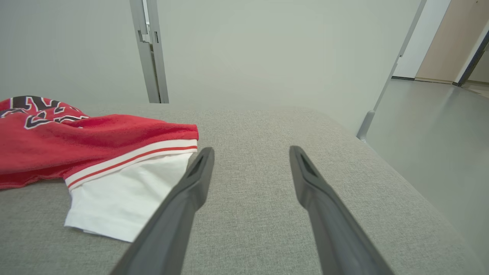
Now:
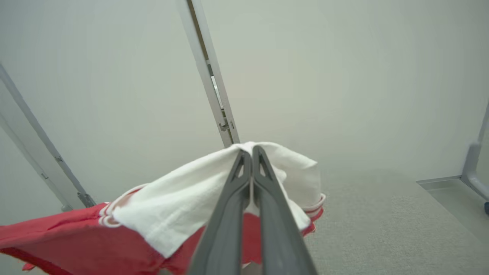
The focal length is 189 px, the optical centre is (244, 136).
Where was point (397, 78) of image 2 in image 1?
[332, 31]
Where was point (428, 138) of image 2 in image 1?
[341, 97]
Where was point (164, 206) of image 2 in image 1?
moved
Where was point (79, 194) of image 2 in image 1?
out of view
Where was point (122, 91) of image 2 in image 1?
out of view
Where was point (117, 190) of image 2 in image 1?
out of view
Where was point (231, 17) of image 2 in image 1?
out of view
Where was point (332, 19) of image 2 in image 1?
out of view
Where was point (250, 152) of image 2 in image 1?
moved
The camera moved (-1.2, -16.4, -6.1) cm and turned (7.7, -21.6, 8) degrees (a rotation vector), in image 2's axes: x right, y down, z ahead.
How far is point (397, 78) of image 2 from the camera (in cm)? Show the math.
In image 1: (332, 31)
Lens distortion: small
Corrected for the turn = (332, 31) rotated by (-7.7, 21.6, -8) degrees = (411, 20)
Disparity in y = 20 - 78 = -58 px
Pixels from centre = 20 - 136 = -116 px
Depth = (focal length * move down - pixels from centre * move ahead) / disparity = (189 * (-16.4) - (-116) * (-6.1)) / (-58) = (-3099.6 - 707.6) / (-58) = -3807.2 / (-58) = 65.6 cm
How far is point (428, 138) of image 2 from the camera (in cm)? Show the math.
In image 1: (341, 97)
Lens distortion: too large to triangulate
Estimated depth ~ 72.7 cm
